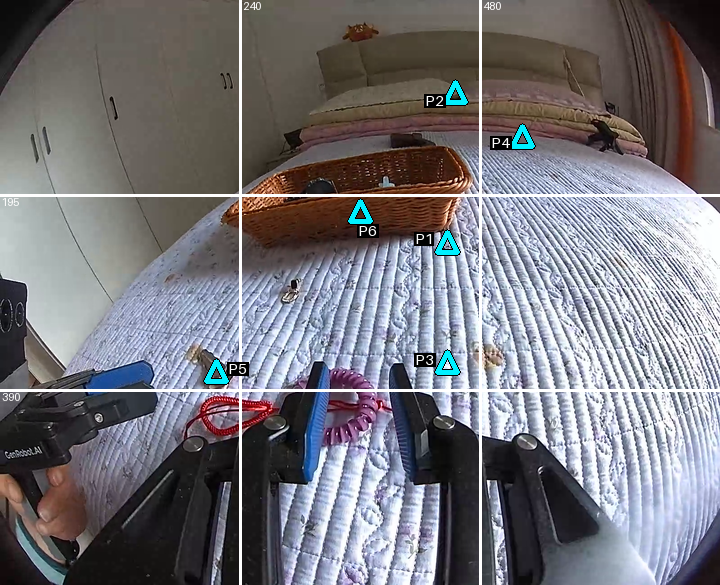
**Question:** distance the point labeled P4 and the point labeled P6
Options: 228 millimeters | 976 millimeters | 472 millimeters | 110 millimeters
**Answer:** 976 millimeters

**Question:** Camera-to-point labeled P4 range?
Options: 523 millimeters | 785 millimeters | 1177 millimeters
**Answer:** 785 millimeters

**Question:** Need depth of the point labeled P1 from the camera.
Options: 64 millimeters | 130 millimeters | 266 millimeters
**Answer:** 266 millimeters

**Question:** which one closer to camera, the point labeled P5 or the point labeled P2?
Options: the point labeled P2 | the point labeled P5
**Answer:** the point labeled P5

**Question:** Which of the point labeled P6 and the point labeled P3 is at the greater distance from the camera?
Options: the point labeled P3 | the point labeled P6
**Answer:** the point labeled P6

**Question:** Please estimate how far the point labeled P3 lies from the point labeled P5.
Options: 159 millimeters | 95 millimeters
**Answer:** 159 millimeters

